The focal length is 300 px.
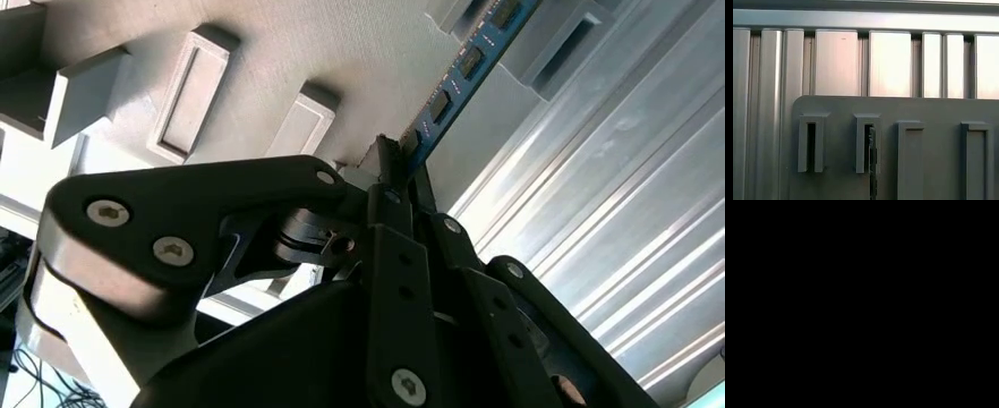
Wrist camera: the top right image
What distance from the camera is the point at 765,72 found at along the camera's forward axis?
21.3 centimetres

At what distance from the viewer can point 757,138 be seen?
0.21 m

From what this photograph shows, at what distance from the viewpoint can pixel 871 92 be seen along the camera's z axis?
216mm

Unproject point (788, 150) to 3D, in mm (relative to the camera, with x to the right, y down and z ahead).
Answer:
(-55, 36, 208)

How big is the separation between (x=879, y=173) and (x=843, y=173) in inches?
1.07

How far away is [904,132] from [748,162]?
0.368 ft

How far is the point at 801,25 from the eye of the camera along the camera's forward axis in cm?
21.6

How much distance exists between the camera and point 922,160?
0.663 feet

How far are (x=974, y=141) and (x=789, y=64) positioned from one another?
14.0cm

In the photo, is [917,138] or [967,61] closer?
[917,138]

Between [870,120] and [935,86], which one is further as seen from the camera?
[935,86]

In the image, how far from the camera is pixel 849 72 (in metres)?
0.22

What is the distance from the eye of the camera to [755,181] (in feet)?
0.68

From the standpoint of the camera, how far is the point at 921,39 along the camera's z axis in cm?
22.8

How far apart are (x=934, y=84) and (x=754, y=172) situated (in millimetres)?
145

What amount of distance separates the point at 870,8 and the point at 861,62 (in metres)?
0.04

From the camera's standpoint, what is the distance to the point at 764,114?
21.0 centimetres

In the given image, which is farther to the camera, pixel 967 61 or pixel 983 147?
pixel 967 61

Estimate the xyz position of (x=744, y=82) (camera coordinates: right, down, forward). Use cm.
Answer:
(-8.8, -1.2, 21.1)

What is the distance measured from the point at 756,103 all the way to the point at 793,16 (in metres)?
0.07

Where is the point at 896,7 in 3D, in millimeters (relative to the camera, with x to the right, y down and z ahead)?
(22, -69, 223)
